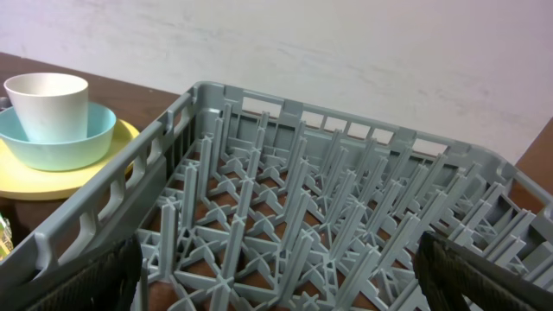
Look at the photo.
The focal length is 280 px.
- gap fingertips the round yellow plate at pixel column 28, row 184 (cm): 33.3
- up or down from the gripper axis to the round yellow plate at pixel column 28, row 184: down
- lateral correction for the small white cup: left
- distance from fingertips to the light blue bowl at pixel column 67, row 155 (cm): 31.5
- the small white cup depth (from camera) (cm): 31.2
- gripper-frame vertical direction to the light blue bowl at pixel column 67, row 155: down
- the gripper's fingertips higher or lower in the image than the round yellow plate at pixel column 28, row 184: lower
